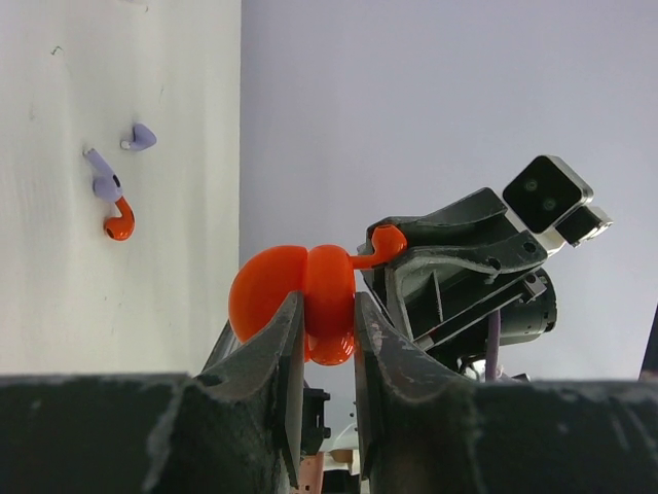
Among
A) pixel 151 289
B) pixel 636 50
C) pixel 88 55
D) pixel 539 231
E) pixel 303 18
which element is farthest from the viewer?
pixel 636 50

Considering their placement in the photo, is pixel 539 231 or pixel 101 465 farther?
pixel 539 231

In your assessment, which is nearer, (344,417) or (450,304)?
(450,304)

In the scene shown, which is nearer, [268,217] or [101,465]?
[101,465]

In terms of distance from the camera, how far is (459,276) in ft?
0.777

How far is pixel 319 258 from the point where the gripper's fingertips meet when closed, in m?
0.015

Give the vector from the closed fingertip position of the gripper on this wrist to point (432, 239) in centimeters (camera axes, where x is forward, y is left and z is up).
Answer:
(7.0, -5.5, 2.3)

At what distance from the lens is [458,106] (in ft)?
2.450

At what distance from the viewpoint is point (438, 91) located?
0.738 metres

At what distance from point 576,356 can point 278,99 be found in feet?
2.756

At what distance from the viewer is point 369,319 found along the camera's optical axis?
111 mm

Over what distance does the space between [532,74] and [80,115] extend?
77.3 centimetres

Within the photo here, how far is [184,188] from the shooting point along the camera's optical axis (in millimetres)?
391

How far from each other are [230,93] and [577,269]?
76.2 cm

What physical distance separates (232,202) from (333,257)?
53.0cm

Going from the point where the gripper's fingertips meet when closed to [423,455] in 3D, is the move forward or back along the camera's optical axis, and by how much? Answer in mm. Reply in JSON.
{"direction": "back", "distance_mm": 109}

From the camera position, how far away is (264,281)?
158 millimetres

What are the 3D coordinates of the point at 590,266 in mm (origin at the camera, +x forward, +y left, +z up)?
(840, -540, -42)

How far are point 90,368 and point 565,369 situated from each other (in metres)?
0.963

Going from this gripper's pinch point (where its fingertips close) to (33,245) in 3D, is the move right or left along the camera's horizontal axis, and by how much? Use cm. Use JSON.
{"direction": "left", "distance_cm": 13.1}

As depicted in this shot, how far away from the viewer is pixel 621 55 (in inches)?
29.22

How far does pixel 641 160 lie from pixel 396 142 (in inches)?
19.59

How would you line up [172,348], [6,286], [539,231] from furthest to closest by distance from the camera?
[172,348] > [539,231] > [6,286]

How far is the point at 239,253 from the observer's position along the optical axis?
0.787 m

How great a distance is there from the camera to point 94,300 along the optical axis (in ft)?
0.751

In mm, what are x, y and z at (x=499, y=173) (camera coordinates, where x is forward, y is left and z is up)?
(781, -320, 142)

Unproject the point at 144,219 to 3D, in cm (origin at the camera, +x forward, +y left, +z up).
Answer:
(29.7, 14.2, 2.0)
